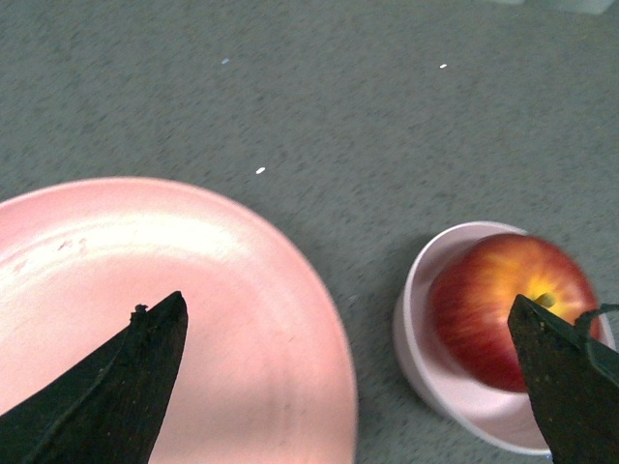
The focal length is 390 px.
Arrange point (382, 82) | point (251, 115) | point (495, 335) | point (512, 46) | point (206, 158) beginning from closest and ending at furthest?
point (495, 335) → point (206, 158) → point (251, 115) → point (382, 82) → point (512, 46)

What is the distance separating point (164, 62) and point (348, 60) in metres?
0.157

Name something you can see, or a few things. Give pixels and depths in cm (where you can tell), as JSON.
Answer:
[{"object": "plate", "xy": [193, 251], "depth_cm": 21.8}, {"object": "bowl", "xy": [418, 290]}, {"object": "apple", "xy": [484, 300], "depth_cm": 17.9}]

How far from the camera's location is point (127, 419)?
0.075 metres

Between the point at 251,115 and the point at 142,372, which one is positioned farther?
the point at 251,115

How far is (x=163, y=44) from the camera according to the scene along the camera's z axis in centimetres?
30.8

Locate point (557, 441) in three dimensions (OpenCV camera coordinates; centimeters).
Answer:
(5.5, 4.5, 8.5)

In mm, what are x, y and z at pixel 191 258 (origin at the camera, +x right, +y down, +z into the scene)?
(-66, 12, 218)

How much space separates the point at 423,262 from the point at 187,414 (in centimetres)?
14.6

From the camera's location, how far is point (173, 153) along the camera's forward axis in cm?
26.0

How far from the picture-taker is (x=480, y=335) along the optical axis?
0.178 meters

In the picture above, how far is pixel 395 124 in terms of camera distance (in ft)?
1.052

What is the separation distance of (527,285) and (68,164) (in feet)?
0.884

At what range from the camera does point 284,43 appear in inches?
13.33

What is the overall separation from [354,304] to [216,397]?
0.095 m

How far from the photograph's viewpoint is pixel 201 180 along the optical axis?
254 millimetres

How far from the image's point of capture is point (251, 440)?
18.7 cm

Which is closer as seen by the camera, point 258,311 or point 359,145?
point 258,311
